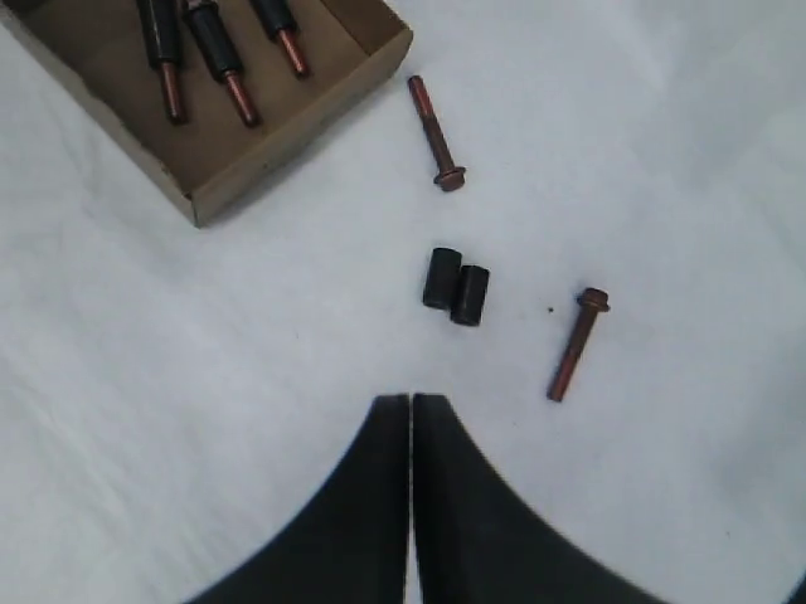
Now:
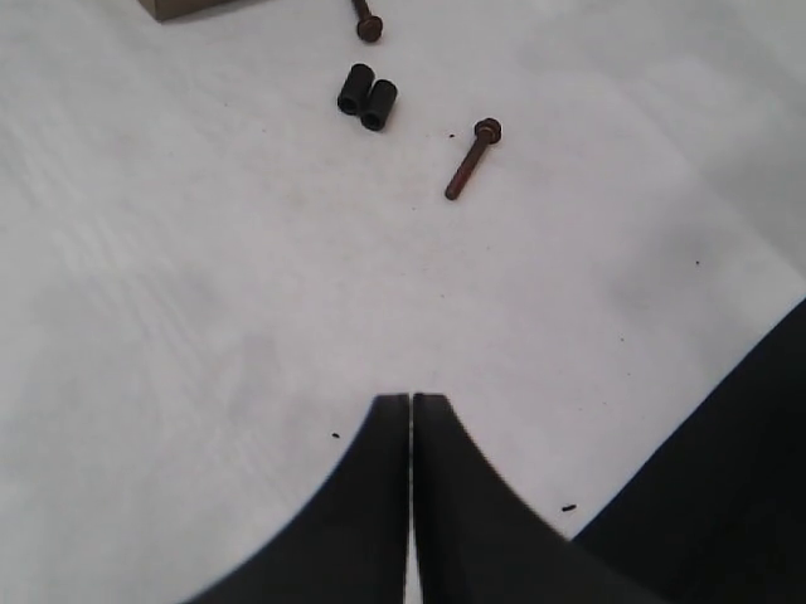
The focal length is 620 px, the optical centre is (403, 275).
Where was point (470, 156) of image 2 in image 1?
[574, 341]
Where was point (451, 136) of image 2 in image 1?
[550, 310]
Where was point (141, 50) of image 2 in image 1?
[184, 274]
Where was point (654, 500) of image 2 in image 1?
out of view
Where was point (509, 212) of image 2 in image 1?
[616, 401]
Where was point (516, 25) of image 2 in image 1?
[619, 108]
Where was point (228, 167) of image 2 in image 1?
[311, 424]
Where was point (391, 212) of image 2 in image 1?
[491, 436]
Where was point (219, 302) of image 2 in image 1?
out of view
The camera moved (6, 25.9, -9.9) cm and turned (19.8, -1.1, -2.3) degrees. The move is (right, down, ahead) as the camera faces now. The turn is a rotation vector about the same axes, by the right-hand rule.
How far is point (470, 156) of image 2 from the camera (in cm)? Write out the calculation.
Match in image 1: (574, 341)
Lens distortion: small
Without the rotation = (574, 341) rotated by (-19.8, 1.1, 2.3) degrees = (598, 585)
Parallax in y = 585 - 156 = 429 px
Pixels from centre = 585 - 275 = 310 px
Depth = (focal length × move down - pixels from centre × move ahead) / parallax = (620 × 25.9 - 310 × (-9.9)) / 429 = (16058 - (-3069)) / 429 = 19127 / 429 = 44.6 cm
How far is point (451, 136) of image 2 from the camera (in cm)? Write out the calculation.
Match in image 1: (550, 310)
Lens distortion: small
Without the rotation = (550, 310) rotated by (-19.8, 1.1, 2.3) degrees = (570, 546)
Parallax in y = 546 - 136 = 410 px
Pixels from centre = 546 - 275 = 271 px
Depth = (focal length × move down - pixels from centre × move ahead) / parallax = (620 × 25.9 - 271 × (-9.9)) / 410 = (16058 - (-2682.9)) / 410 = 18740.9 / 410 = 45.7 cm
